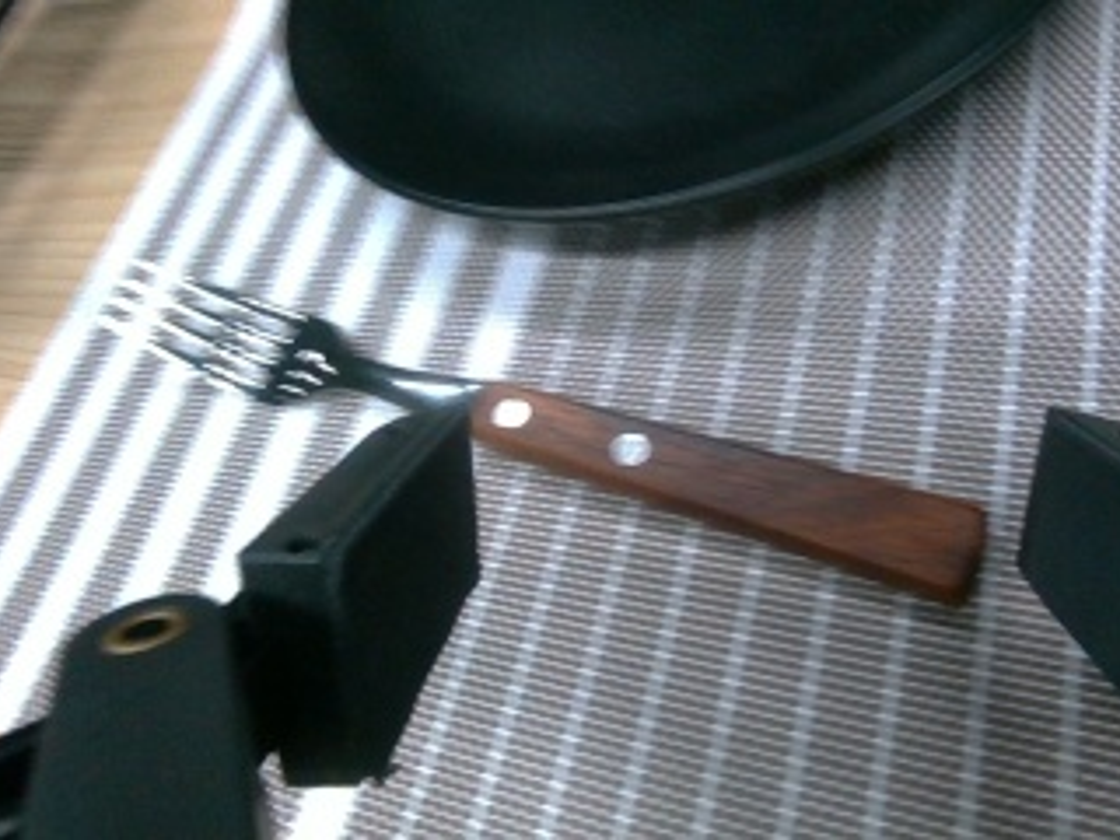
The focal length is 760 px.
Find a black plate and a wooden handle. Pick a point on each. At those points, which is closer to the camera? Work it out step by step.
Black plate: at (519, 110), depth ≈ 18.6 cm
Wooden handle: at (894, 533), depth ≈ 12.2 cm
Compare the depths: 12.2 < 18.6
Answer: wooden handle
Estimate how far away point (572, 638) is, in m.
0.138
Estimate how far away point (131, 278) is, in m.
0.218
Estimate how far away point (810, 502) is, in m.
0.128
